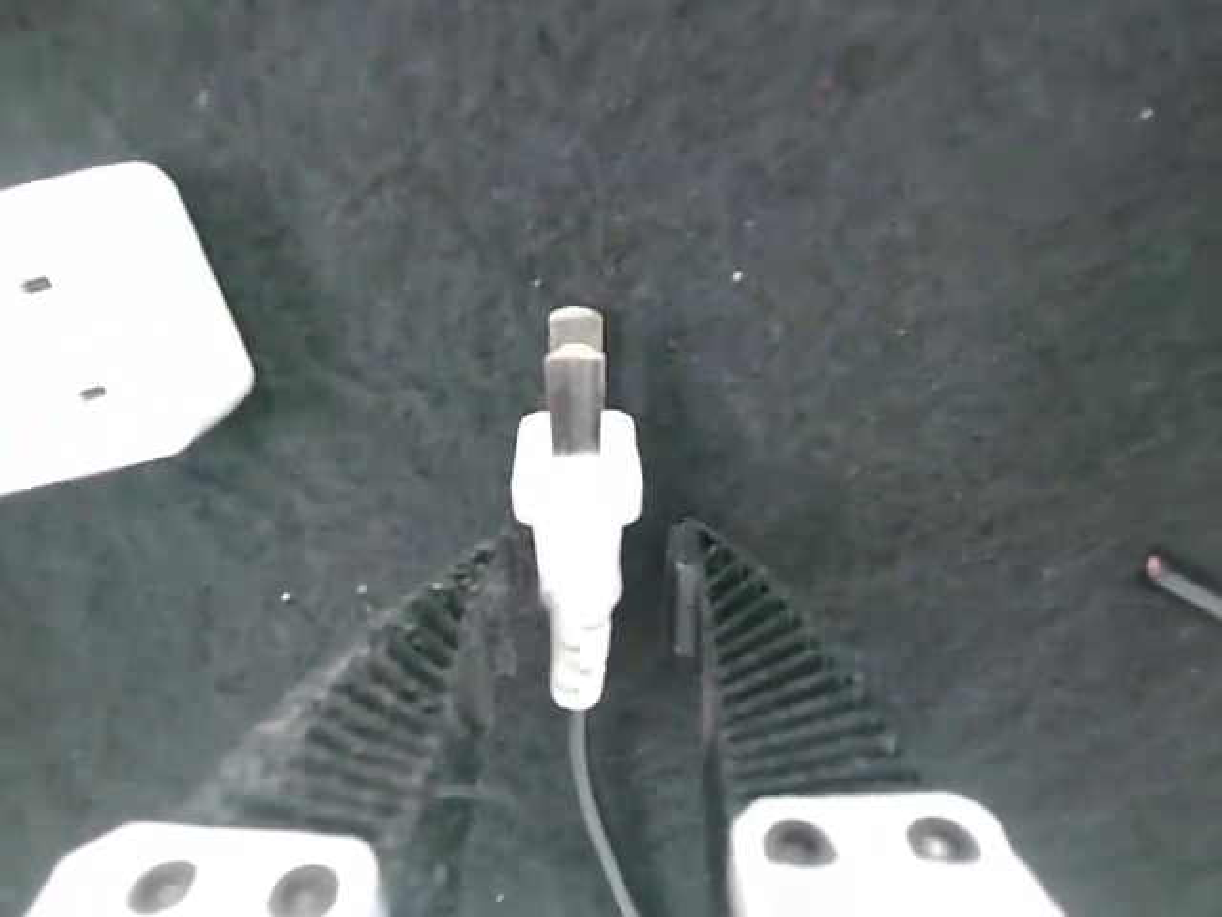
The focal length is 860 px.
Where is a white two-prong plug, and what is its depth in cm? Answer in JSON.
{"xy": [575, 480], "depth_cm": 10.2}
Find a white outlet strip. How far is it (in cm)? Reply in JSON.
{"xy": [96, 325], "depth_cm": 9.4}
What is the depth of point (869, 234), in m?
0.104
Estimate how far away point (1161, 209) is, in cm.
10.3
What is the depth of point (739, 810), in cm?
7.9
